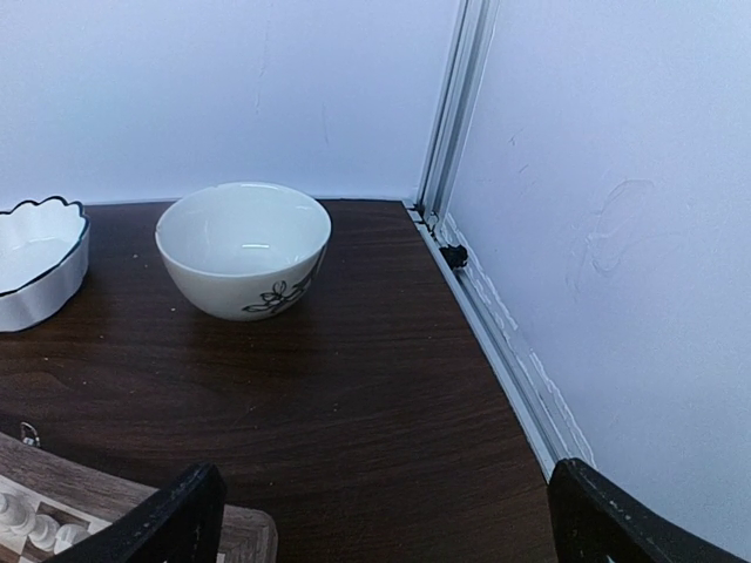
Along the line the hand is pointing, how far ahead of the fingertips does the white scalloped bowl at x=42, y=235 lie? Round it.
Approximately 0.20 meters.
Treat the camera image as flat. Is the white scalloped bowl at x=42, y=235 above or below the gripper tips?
Above.
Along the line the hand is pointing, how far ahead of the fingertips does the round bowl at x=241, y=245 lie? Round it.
Approximately 0.22 meters.
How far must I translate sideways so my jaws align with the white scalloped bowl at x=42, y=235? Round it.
0.31 meters to the left.
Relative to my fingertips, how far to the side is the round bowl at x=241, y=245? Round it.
0.11 meters to the left.
